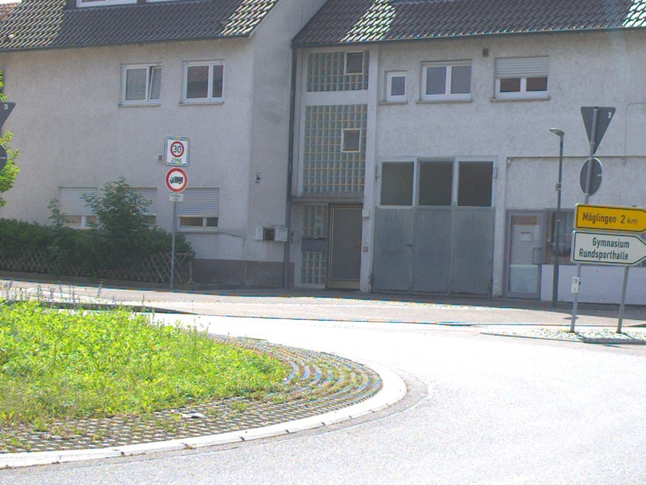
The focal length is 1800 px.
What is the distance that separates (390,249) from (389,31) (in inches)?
210

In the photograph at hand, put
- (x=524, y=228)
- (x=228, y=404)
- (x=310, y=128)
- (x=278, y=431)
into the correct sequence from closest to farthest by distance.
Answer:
(x=278, y=431) → (x=228, y=404) → (x=524, y=228) → (x=310, y=128)

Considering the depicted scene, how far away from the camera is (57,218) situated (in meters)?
48.9

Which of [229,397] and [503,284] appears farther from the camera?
[503,284]

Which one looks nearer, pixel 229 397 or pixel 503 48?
pixel 229 397

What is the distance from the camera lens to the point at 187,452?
10.9 m

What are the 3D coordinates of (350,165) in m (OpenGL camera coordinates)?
(0.71, 1.93, -45.45)

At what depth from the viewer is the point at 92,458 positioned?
10.5 meters

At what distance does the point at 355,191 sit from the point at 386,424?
32.6 m

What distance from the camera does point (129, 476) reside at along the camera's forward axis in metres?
10.0

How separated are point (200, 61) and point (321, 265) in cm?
602

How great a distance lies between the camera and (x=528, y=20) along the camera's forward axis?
42162 mm

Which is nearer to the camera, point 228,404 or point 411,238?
point 228,404

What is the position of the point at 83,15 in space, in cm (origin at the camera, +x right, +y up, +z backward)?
(-652, 614, -4928)

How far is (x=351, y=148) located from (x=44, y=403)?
3398cm

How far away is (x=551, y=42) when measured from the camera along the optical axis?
4190 cm

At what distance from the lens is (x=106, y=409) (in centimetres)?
1203

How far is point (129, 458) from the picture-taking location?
10632 mm

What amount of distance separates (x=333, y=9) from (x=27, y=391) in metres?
35.3

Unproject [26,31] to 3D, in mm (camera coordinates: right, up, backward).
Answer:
(-8170, 5756, -49943)

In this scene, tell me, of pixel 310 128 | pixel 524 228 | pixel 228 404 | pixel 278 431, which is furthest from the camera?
pixel 310 128

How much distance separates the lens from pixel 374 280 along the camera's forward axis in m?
44.6

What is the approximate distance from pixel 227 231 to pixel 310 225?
7.33 feet
